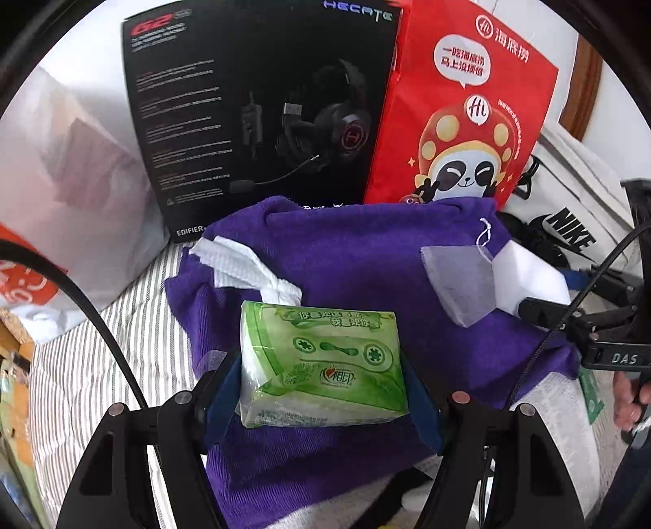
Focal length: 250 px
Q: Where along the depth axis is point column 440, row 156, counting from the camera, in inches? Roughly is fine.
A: 8 inches, roughly.
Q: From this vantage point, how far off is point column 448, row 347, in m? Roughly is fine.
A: 0.18 metres or so.
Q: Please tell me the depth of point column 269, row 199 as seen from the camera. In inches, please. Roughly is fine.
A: Approximately 8 inches.
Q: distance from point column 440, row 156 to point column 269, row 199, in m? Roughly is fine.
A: Roughly 0.17 metres in a straight line.
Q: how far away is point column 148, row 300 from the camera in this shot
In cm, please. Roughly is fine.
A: Somewhere near 19 centimetres.
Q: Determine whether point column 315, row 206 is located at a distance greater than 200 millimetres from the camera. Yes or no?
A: Yes.
